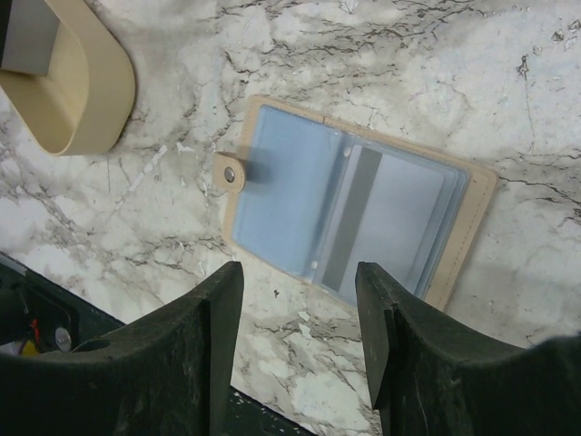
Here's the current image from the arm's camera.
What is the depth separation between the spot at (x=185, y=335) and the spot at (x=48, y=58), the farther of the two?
The spot at (x=48, y=58) is 0.291 m farther back.
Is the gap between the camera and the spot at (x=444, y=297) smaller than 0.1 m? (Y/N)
N
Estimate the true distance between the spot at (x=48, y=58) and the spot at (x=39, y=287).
That's roughly 0.249 m.
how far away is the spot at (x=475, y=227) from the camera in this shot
The depth is 0.193 m.
